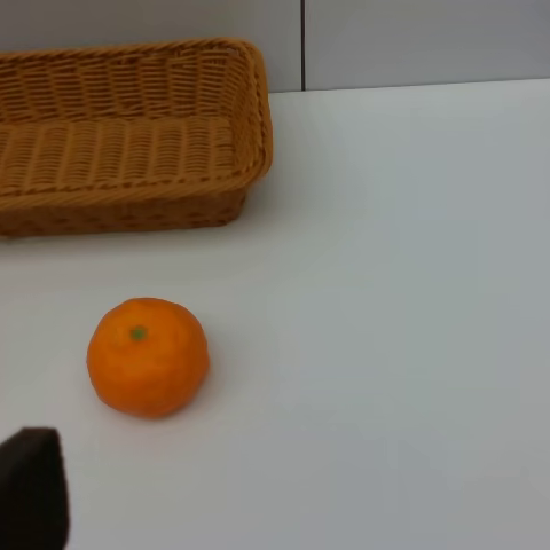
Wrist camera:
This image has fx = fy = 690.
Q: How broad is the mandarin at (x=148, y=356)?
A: The mandarin at (x=148, y=356): about 7.3 cm.
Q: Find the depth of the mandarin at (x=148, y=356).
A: Estimated at 41.1 cm.
